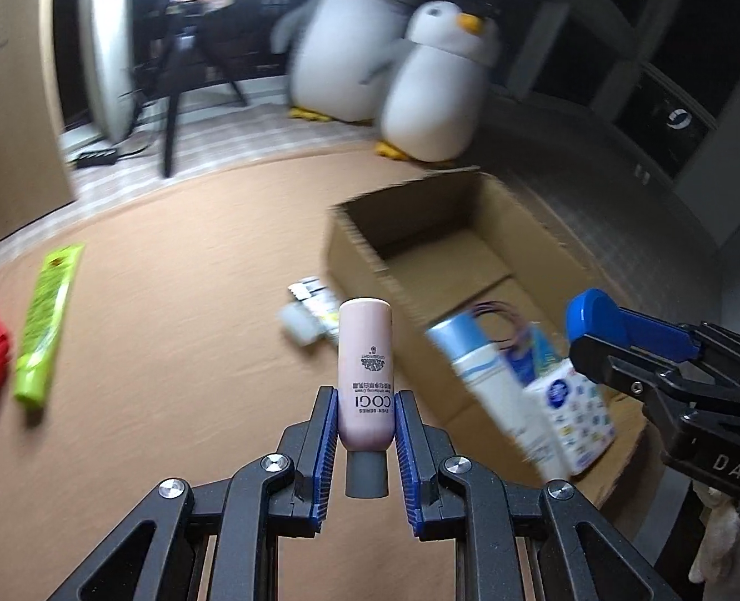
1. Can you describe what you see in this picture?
A gripper holds a pink bottle with a grey cap above a brown surface, with an open cardboard box of items, a green tube and two penguin plush toys around it.
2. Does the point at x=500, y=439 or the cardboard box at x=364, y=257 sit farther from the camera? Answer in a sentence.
Between the point at x=500, y=439 and the cardboard box at x=364, y=257, the more distant from the lens is the cardboard box at x=364, y=257.
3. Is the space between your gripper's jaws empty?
No, it isn't.
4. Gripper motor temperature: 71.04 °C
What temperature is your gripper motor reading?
My gripper motor is reading 71.04 °C.
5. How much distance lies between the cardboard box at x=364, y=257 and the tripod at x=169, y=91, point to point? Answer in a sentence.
The estimated distance from the tripod at x=169, y=91 to the cardboard box at x=364, y=257 is 0.291 meters.
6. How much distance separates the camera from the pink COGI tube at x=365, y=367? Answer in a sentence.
From where the picture was taken, the pink COGI tube at x=365, y=367 is about 0.117 meters away.
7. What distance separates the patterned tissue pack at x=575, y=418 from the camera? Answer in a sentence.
The camera is separated from the patterned tissue pack at x=575, y=418 by 0.198 meters.
